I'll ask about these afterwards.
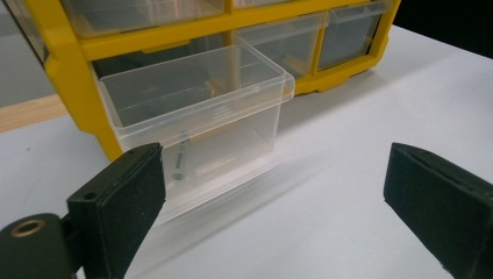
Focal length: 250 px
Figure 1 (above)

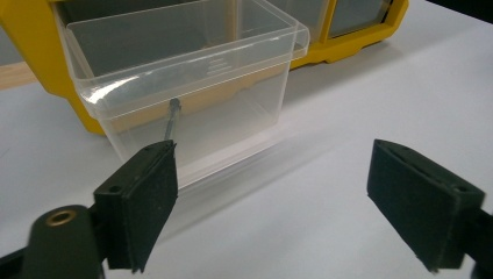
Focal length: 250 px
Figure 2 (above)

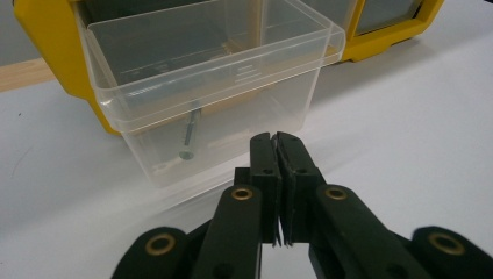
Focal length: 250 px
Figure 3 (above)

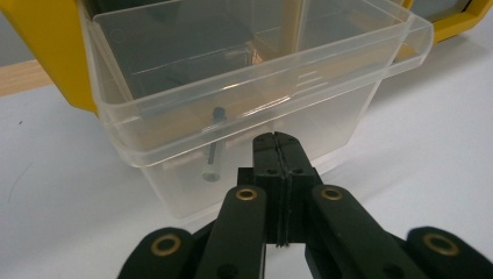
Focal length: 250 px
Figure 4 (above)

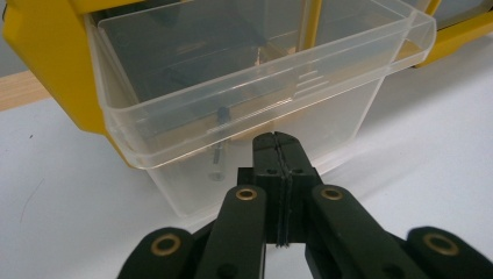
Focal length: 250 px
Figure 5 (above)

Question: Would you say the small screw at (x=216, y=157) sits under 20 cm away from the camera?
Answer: yes

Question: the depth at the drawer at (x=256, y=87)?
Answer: Approximately 7.9 cm.

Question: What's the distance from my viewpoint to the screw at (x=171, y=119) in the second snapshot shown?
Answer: It's about 13.9 cm away.

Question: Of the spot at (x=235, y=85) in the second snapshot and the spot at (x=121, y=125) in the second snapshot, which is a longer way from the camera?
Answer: The spot at (x=235, y=85) in the second snapshot, it's more distant.

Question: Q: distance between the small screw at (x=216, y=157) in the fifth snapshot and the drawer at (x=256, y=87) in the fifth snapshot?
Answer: About 4.1 cm, straight-line.

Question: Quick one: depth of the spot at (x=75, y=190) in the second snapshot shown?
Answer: It's roughly 18.4 cm from the lens.

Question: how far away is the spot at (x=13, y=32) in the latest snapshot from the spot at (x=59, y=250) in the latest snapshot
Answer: It comes to 12.4 cm.

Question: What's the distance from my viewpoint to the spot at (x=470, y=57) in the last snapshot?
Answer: About 25.3 cm.

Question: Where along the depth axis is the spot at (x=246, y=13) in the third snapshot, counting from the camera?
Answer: Close to 18.6 cm.

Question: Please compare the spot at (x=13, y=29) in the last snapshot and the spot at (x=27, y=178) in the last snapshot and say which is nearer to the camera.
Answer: The spot at (x=13, y=29) in the last snapshot, it seems.

